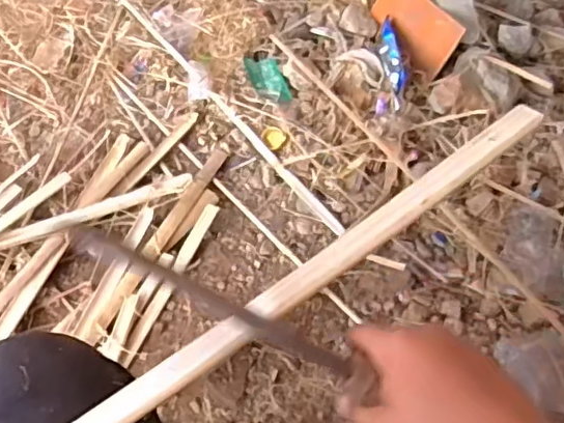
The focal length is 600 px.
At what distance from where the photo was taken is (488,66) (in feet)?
3.322

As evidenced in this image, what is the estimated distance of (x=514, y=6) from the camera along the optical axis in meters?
1.210

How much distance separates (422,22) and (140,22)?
1.743 feet

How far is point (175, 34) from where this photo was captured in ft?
3.681

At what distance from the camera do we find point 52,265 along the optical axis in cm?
90.5

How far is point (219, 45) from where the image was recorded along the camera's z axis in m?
1.104

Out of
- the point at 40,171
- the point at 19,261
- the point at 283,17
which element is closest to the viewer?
the point at 19,261

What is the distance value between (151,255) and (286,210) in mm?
229

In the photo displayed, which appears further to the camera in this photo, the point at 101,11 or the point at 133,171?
the point at 101,11

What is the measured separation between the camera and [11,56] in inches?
43.69

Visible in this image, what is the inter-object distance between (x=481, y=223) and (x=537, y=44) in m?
0.395

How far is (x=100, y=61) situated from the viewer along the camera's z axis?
1.115m

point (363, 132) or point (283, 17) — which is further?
point (283, 17)

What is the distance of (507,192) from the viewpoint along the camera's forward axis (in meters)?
0.971

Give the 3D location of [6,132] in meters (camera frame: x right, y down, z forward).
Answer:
(-0.511, -0.147, 1.068)

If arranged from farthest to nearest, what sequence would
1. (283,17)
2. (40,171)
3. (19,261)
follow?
(283,17), (40,171), (19,261)

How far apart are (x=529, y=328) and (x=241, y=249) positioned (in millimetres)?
424

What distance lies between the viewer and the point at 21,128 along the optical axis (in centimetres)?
107.4

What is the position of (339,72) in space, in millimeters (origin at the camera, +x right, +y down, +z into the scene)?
(100, -247, 1054)

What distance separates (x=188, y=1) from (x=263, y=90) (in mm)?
280

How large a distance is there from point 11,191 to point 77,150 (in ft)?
0.452

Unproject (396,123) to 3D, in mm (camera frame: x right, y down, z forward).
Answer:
(187, -146, 999)
